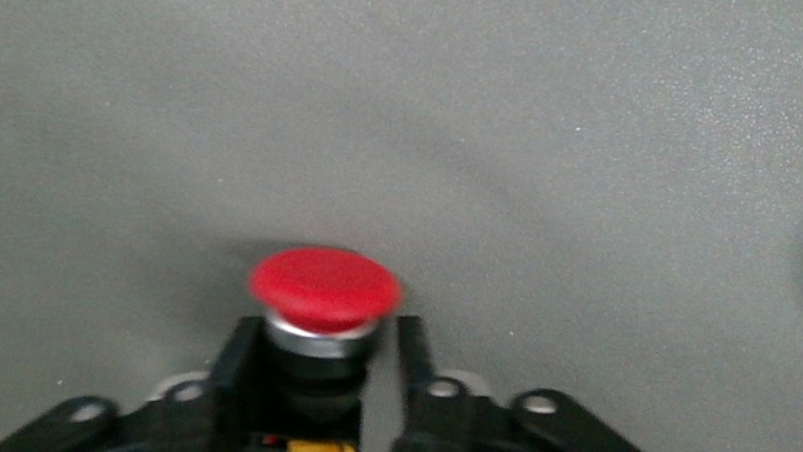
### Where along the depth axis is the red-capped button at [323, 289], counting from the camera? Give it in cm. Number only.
14.2

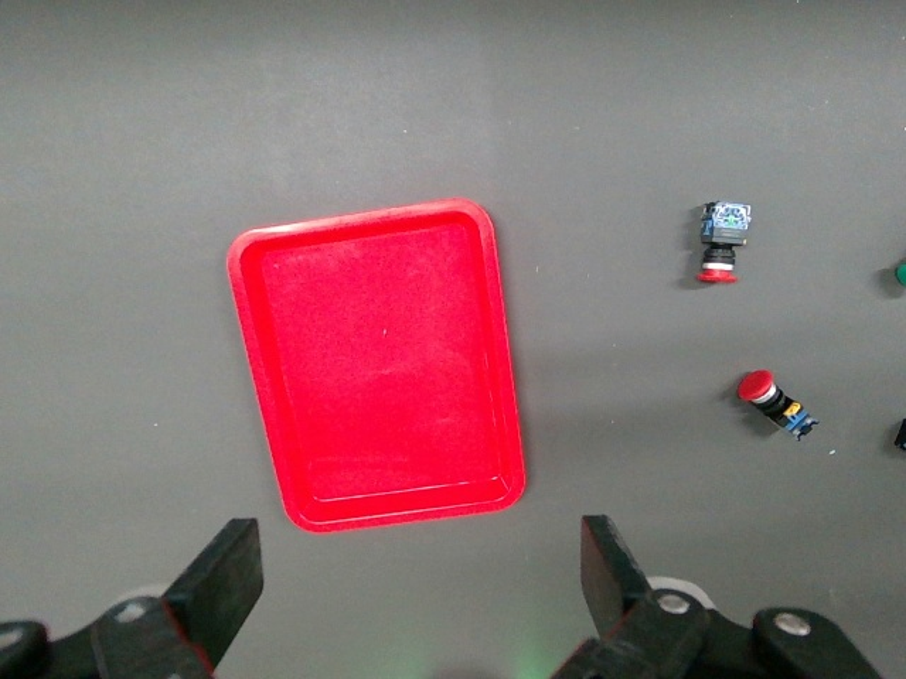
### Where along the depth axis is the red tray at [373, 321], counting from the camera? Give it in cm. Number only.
57.8

